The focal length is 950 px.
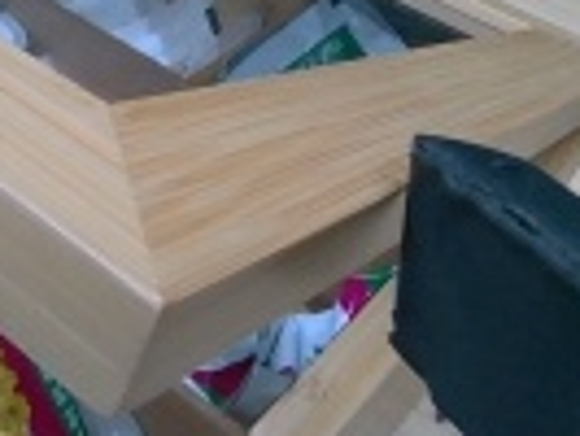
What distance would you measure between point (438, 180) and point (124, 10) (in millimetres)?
217

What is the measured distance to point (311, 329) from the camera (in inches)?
8.25

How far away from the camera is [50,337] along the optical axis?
0.256 feet

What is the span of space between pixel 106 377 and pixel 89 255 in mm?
11

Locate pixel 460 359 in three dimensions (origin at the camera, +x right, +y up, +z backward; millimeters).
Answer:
(15, -13, -93)

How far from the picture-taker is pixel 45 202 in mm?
76

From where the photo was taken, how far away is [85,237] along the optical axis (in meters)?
0.074

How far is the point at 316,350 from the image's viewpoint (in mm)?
204

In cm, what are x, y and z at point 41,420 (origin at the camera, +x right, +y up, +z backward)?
(-4.7, -3.9, -17.8)

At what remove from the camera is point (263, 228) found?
3.48 inches

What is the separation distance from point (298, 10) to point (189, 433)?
0.446 feet

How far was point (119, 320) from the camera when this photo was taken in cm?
7.4

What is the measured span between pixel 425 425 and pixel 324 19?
11.5cm

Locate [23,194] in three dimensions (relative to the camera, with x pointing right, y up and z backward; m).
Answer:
(-0.022, 0.002, -0.075)

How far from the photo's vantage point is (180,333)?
78mm

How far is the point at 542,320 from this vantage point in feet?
0.267
